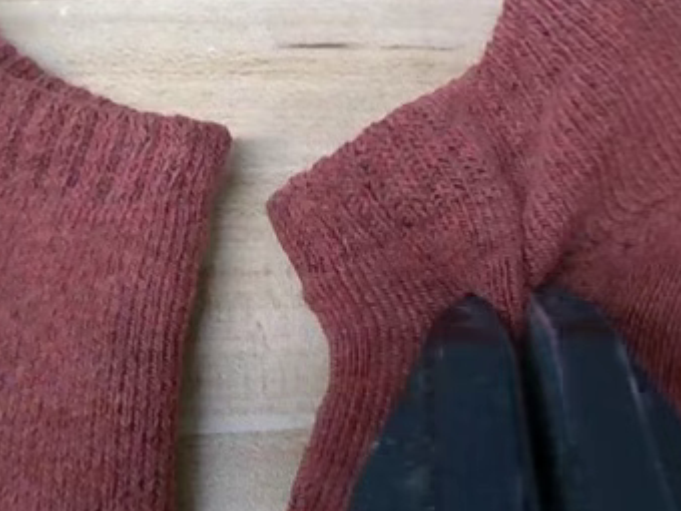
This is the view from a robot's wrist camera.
depth from camera for the dark red sock at (657, 153)
Don't guess: give "N/A" if it isn't shown.
Answer: 0.102m.
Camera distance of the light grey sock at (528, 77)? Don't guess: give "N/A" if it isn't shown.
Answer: N/A
